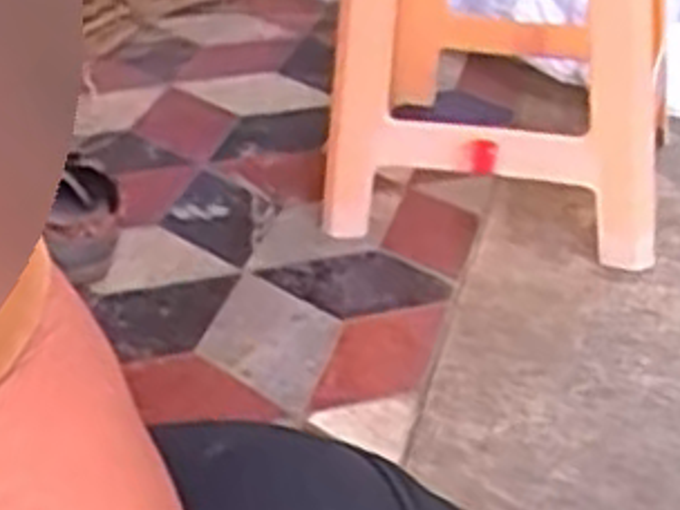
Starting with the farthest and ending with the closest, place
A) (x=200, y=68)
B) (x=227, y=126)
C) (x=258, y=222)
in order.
(x=200, y=68) > (x=227, y=126) > (x=258, y=222)

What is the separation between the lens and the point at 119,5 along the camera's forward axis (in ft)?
5.884

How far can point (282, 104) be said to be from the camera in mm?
1524

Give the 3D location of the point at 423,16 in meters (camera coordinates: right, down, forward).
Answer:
(0.095, -0.270, 1.437)

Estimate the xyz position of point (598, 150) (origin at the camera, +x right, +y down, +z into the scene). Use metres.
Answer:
(0.242, -0.097, 1.180)

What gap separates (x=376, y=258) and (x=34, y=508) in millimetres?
1007

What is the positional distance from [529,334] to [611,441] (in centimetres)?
16.1

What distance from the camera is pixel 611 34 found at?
1115mm

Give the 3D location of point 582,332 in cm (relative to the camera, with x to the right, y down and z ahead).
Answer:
(21.7, 6.9, 113.9)

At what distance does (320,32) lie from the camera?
173.5 centimetres

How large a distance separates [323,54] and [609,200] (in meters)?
0.551

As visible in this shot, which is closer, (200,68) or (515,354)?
(515,354)

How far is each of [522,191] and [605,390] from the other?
0.984 feet

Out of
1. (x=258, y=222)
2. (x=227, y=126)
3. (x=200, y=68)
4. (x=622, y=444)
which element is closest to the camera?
(x=622, y=444)

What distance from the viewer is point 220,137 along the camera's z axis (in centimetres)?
150.4

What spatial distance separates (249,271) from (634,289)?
0.365 metres

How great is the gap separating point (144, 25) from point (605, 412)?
973mm

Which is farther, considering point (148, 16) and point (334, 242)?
point (148, 16)

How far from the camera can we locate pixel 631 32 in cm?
112.3

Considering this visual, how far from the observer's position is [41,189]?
159.2 centimetres

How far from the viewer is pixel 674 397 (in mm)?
1049

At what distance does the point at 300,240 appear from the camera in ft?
4.227

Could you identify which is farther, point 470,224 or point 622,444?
point 470,224
